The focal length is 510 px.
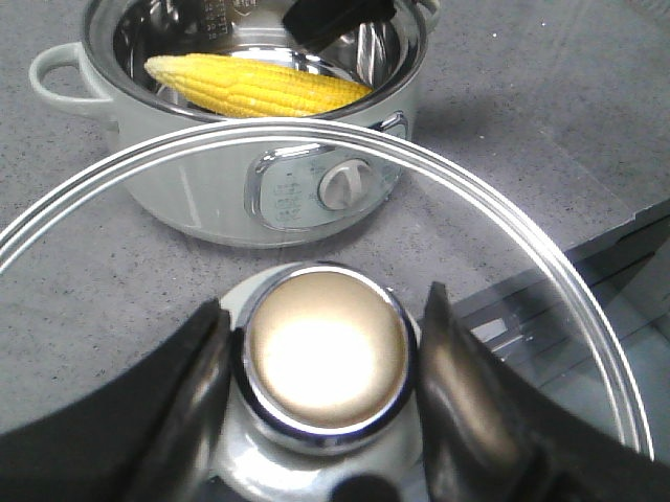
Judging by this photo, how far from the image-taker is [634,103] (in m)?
0.568

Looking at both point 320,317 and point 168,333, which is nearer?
point 320,317

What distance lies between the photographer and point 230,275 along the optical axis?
1.267 ft

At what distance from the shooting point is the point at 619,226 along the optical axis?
1.467 feet

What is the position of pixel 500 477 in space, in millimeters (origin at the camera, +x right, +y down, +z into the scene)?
(25, 37, 78)

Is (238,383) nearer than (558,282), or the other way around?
(238,383)

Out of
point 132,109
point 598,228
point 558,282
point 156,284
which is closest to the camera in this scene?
point 558,282

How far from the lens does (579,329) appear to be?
19.0 centimetres

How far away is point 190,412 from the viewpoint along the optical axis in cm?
8.7

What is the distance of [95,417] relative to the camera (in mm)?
71

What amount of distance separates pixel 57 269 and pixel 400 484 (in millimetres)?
344

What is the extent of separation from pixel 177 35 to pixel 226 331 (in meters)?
0.395

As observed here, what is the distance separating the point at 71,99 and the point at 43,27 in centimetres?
35.4

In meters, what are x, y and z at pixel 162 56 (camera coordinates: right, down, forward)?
(-0.135, -0.133, 0.403)

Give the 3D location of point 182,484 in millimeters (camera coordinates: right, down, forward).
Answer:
(-25, 42, 85)

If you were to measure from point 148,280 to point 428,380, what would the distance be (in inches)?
12.35

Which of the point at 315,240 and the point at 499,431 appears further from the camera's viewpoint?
the point at 315,240

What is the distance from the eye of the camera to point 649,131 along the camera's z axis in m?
0.537

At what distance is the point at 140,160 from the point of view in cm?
19.4

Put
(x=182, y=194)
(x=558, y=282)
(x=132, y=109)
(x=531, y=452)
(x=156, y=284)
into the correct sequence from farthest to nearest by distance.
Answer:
1. (x=156, y=284)
2. (x=182, y=194)
3. (x=132, y=109)
4. (x=558, y=282)
5. (x=531, y=452)

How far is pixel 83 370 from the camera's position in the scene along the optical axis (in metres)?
0.332

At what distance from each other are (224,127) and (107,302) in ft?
0.715

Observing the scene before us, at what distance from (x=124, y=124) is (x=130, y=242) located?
0.111 meters
